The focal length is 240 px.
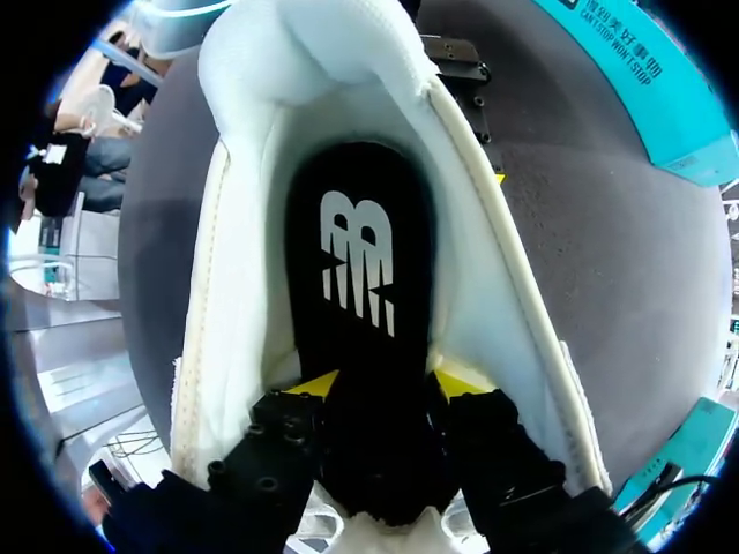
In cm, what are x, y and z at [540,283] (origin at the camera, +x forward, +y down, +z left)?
(12.7, 0.0, -9.5)

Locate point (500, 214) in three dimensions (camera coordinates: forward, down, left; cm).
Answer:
(4.9, -1.6, -2.6)

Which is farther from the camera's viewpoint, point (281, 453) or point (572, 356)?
point (572, 356)

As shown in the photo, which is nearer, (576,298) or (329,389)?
(329,389)

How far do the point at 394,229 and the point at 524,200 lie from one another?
98 mm

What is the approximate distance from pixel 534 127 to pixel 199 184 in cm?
26.8

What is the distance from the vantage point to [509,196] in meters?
0.128

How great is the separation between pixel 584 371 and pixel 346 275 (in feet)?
0.578

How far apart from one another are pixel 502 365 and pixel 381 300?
0.166 feet

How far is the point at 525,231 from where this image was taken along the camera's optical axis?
5.02 inches

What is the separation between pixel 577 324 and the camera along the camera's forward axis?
12.5 cm

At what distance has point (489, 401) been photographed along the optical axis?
2.89 inches

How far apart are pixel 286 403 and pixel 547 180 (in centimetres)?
18.9

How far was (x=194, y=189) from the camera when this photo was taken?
0.149 meters

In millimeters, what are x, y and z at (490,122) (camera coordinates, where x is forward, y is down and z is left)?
(127, -109, -71)

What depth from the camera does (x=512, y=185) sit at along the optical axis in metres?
0.127

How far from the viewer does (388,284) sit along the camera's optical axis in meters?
0.092

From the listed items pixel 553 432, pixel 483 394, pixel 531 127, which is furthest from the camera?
pixel 531 127

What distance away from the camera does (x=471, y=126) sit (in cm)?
8.7

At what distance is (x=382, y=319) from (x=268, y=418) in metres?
0.059

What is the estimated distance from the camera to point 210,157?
0.482 ft

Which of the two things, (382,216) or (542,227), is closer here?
(382,216)

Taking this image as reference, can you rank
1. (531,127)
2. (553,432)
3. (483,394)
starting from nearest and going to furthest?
(553,432), (483,394), (531,127)
